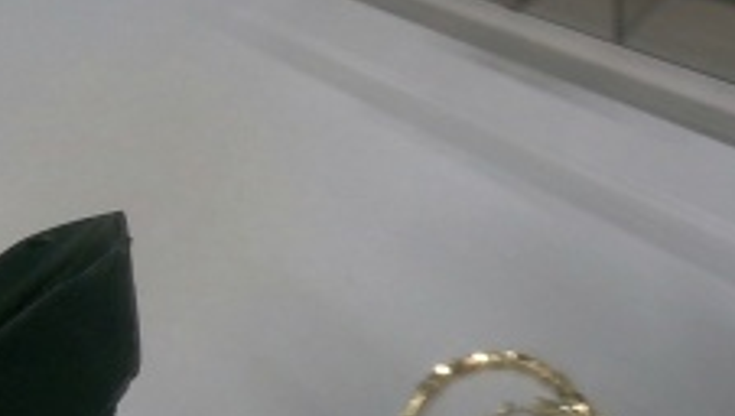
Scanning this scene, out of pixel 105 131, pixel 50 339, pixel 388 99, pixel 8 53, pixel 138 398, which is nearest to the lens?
pixel 50 339

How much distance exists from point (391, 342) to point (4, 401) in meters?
0.11

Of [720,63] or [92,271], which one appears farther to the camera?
[720,63]

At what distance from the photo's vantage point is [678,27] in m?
0.15

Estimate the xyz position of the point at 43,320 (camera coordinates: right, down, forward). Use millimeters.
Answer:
(-31, 11, 71)

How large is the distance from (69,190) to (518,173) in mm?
143

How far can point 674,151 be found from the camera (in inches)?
7.30

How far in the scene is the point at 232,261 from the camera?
197 mm

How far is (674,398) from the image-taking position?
0.14m

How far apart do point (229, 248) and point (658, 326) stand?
114 mm

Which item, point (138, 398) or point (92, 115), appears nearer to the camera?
point (138, 398)

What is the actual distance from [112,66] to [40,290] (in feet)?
0.72

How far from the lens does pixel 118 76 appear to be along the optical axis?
0.881 ft

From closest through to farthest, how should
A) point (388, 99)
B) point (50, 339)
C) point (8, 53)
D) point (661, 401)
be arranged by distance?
point (50, 339), point (661, 401), point (388, 99), point (8, 53)

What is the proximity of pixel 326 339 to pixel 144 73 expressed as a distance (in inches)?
5.64

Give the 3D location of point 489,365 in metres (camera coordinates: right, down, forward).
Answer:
(0.028, 0.036, 0.159)

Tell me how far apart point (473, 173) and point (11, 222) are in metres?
0.15

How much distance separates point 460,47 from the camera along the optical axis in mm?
234

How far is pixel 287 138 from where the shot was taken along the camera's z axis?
0.22 metres

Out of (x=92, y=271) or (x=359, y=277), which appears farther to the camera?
(x=359, y=277)

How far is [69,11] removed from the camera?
12.18 inches

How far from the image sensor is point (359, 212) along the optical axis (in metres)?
0.20

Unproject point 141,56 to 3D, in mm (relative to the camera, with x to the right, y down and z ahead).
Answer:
(-86, -58, 274)
